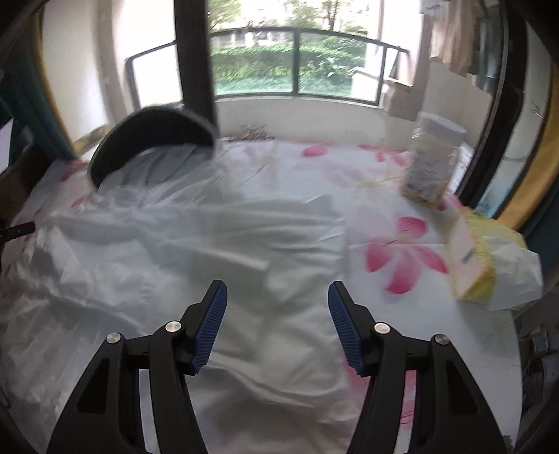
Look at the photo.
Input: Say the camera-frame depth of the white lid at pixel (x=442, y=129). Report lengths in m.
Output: about 0.166m
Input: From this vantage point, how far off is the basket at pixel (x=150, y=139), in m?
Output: about 0.307m
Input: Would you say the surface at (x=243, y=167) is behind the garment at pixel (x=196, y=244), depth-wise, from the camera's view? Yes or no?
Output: yes
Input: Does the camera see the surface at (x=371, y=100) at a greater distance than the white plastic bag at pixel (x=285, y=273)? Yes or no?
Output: yes
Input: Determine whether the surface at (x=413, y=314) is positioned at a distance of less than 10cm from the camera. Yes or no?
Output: no
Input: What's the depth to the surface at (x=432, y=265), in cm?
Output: about 16.8cm
